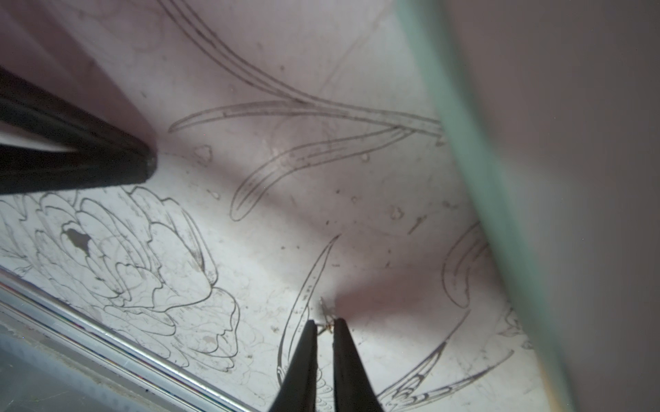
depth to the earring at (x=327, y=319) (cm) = 10.2
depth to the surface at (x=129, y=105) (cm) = 7.4
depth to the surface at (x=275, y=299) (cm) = 10.3
